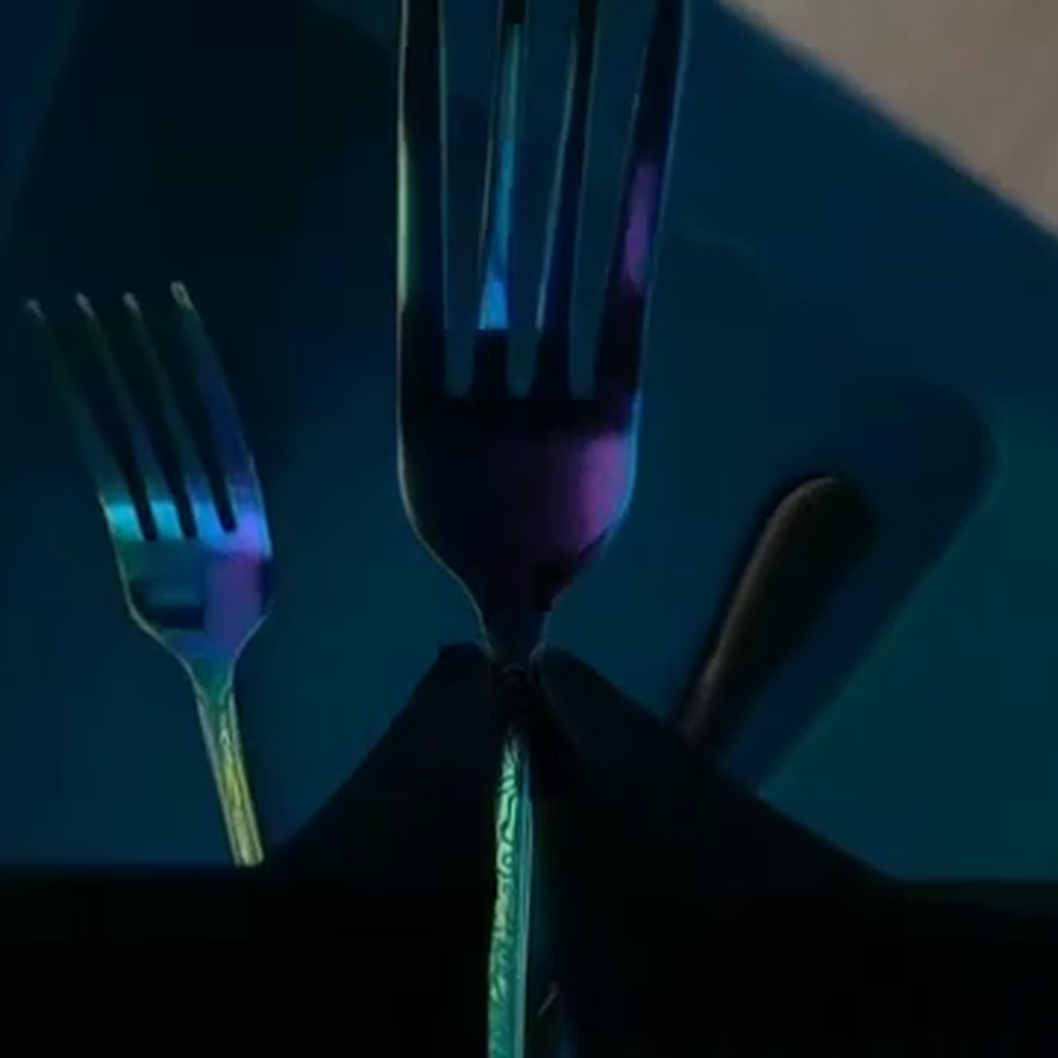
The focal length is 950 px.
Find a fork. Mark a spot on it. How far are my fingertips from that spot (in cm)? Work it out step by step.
Where the fingertips would meet: pixel (532, 704), depth ≈ 11.0 cm
Fork: pixel (148, 398), depth ≈ 14.5 cm
Forward = object depth - fingertip depth = 14.5 - 11.0 = 3.5 cm
Right of the fingertips ≈ -5.5 cm
Down from the fingertips ≈ -4.0 cm
Distance = sqrt(forward^2 + right^2 + down^2) = sqrt(3.5^2 + (-5.5)^2 + (-4.0)^2) = 7.6 cm
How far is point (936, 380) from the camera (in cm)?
16.0
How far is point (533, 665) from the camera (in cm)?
10.0
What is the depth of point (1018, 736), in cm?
19.5
